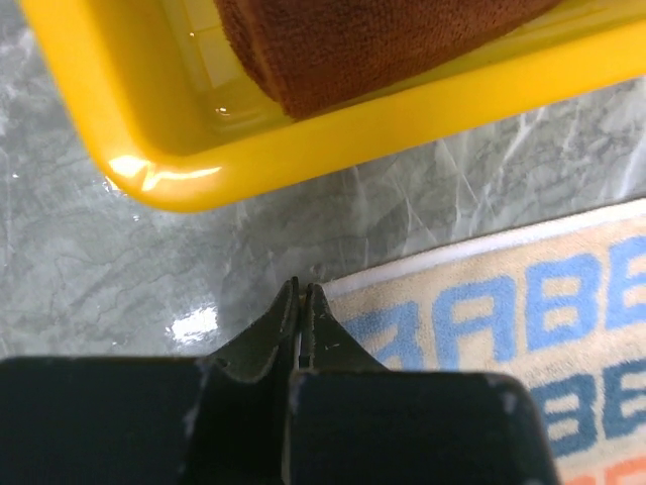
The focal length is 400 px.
**Please tell me the depth of pixel (562, 120) as seen from the camera. (Unit: millimetres)**
Approximately 153 mm.

**I'd like the distance from the camera to pixel (460, 260). (Unit: millimetres)**
Approximately 162 mm.

**What is the true 3D distance from pixel (377, 430) to pixel (460, 260)? (Unit: millimetres)**
Approximately 142 mm.

**Roughly how much farther back than pixel (377, 430) is pixel (427, 274)? (Unit: millimetres)**
Approximately 131 mm.

